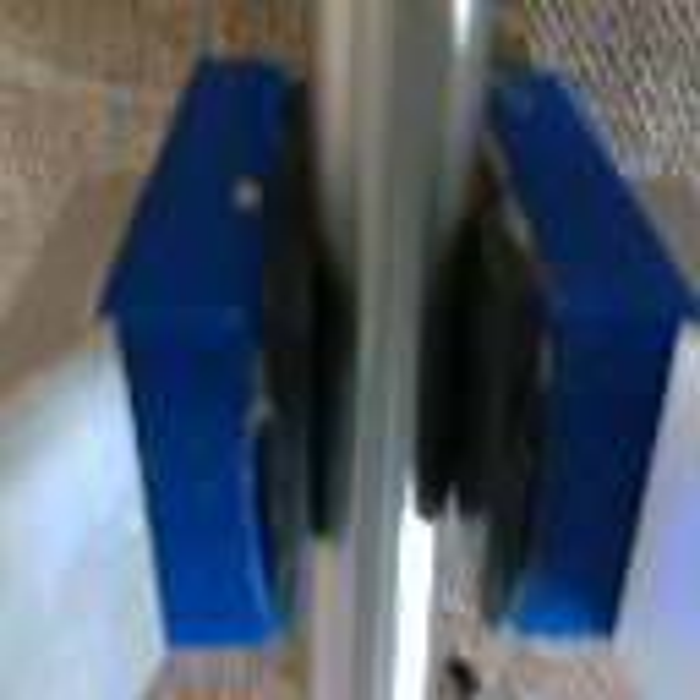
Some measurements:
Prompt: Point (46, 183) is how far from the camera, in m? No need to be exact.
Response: 0.16 m.

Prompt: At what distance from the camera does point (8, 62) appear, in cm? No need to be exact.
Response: 15 cm.

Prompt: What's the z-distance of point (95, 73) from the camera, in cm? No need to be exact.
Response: 15 cm.

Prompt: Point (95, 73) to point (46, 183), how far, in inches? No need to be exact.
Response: 1 in.

